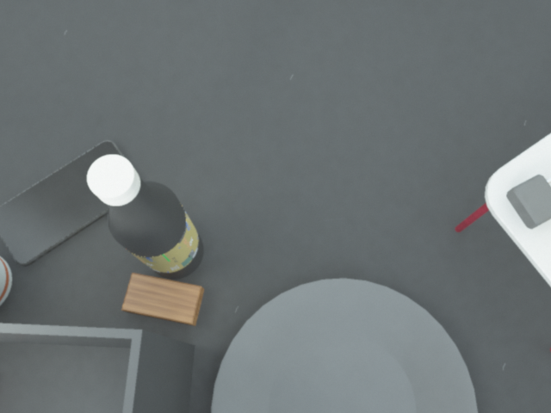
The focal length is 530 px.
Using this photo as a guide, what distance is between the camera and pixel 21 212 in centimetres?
57.7

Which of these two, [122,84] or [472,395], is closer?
[472,395]

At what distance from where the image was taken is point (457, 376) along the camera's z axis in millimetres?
513

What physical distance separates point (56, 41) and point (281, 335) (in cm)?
43.7

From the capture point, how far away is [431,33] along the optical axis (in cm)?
65.0

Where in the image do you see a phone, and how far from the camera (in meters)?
(52,209), 0.578 meters

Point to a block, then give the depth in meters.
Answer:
(163, 298), 0.533 meters

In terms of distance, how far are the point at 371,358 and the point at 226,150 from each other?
273 millimetres

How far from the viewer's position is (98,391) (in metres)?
0.528

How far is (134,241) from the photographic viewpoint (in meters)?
0.420

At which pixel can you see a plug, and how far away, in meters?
(537, 200), 0.428 meters

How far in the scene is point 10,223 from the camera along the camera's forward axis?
1.881 feet

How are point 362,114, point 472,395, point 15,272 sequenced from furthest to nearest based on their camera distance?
1. point 362,114
2. point 15,272
3. point 472,395

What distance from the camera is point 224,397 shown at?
0.509 m

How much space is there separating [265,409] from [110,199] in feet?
0.926

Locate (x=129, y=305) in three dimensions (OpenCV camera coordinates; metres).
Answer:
(-0.144, 0.097, 0.532)

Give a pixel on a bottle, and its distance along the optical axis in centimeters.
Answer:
(146,218), 40.2 centimeters

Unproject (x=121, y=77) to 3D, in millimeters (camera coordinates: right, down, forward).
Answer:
(-180, -151, 633)

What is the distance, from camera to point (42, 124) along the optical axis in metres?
0.616

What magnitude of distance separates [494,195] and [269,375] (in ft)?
0.895

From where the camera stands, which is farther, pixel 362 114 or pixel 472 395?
pixel 362 114
